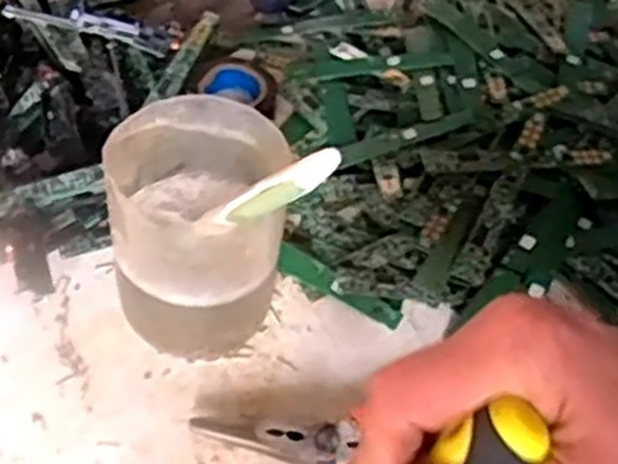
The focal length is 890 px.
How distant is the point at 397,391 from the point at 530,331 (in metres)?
0.041

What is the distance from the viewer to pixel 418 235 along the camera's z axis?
45.6 centimetres

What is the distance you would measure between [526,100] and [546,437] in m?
0.273

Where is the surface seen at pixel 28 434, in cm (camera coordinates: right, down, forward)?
(-12.2, 8.8, 37.8)

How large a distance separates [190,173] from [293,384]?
10.8cm

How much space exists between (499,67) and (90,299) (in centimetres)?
25.8

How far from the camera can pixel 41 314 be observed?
0.414 metres

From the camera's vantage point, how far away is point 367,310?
0.444 metres

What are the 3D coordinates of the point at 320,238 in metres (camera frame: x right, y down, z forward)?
(0.005, 0.004, 0.467)

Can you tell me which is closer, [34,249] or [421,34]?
[34,249]

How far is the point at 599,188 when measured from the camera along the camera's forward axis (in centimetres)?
47.4

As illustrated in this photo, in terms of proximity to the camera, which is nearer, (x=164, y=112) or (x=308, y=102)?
(x=164, y=112)

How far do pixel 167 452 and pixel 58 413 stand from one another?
0.171 ft

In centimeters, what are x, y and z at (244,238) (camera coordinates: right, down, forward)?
(-2.5, 0.3, 34.5)

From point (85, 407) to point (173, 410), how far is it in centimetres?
3.9

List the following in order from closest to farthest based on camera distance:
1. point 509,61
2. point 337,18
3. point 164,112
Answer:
point 164,112 → point 509,61 → point 337,18

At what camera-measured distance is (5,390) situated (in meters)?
0.389

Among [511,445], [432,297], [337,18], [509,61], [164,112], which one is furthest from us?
[337,18]

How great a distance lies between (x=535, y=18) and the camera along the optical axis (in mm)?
556

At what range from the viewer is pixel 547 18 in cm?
55.6

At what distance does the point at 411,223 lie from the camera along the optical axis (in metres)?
0.460

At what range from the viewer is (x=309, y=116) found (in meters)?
0.513

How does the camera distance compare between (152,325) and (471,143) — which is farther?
(471,143)
